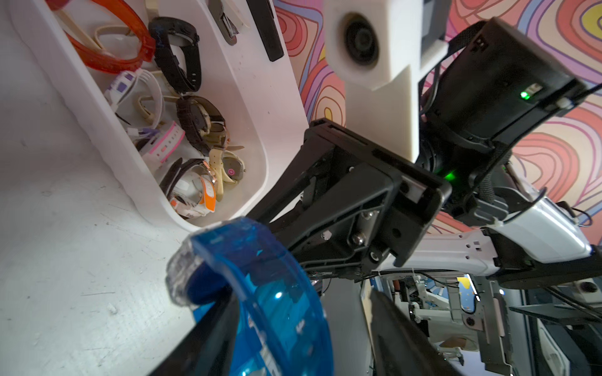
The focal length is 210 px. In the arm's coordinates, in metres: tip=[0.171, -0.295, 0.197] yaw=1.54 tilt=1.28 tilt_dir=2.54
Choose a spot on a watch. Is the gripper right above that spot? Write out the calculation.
Watch: at (164, 26)
Where the gripper would land: (108, 302)
Gap right in the picture ~ -0.056 m (measured in the arm's xy plane; from this camera angle, the point appears right of the landing spot)
Gap up in the picture ~ 0.234 m
Picture right, in the arm's axes = (cos(yaw), sin(yaw)) = (cos(1.54), sin(1.54)) = (0.031, 1.000)
Picture up, in the arm's axes = (-sin(yaw), cos(yaw)) = (-1.000, 0.031)
Move = gap right * picture right + gap up * picture up = -0.056 * (0.031, 1.000) + 0.234 * (-1.000, 0.031) = (-0.236, -0.049) m
New position = tip + move = (0.171, -0.295) + (-0.236, -0.049) = (-0.065, -0.344) m
Length of the move = sqrt((-0.236)**2 + (-0.049)**2) = 0.241 m
Lined up (within 0.02 m)? 0.241 >= 0.02, so no
